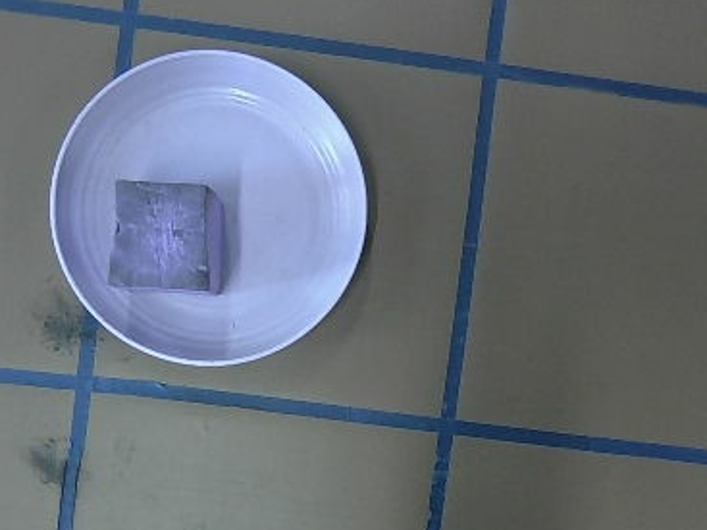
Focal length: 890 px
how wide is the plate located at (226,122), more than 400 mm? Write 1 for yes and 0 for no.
0
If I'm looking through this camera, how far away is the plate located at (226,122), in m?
The plate located at (226,122) sits about 0.583 m away.
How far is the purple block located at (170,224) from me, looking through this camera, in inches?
20.6 in, roughly.
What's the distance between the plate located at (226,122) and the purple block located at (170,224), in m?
Roughly 0.099 m in a straight line.
